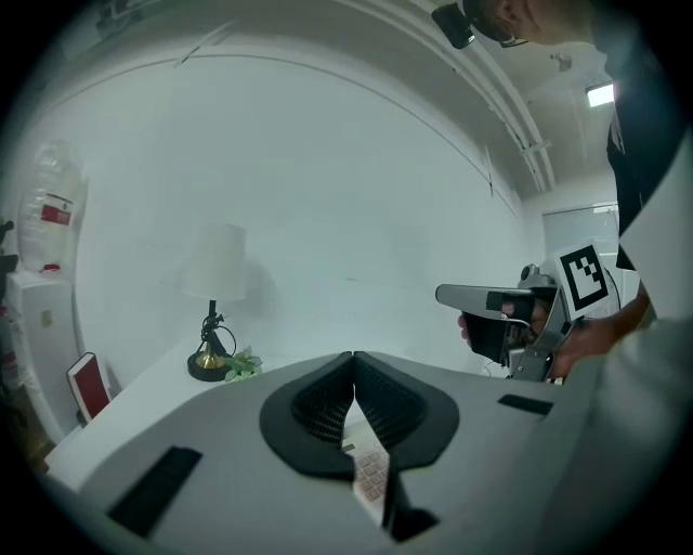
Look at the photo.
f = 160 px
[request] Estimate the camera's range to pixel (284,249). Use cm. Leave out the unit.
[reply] 53
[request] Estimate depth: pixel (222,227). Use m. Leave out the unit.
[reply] 0.31
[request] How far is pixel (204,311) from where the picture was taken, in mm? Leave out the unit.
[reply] 422
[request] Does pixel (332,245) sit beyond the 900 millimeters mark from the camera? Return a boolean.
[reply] false
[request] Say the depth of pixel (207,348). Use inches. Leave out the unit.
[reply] 13
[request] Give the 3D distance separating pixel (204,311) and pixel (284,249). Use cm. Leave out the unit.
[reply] 34
